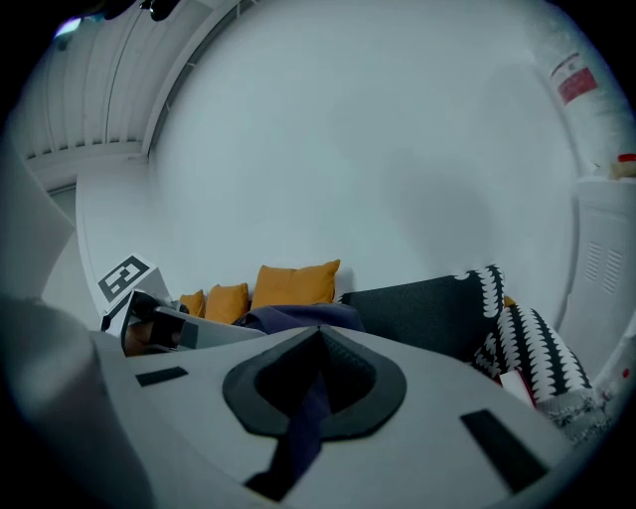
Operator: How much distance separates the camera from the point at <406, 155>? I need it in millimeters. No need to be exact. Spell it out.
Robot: Three hundred forty-one millimetres
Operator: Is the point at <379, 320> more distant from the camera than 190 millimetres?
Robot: Yes
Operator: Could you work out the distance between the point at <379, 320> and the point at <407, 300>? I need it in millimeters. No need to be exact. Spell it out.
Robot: One hundred ten millimetres
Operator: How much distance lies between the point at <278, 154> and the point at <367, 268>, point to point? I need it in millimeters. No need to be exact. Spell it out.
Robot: Five hundred twenty-nine millimetres
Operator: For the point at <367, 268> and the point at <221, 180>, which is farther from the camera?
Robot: The point at <221, 180>
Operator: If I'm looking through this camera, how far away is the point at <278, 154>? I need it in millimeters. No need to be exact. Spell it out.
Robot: Five hundred millimetres
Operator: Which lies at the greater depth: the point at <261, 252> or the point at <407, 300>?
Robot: The point at <261, 252>
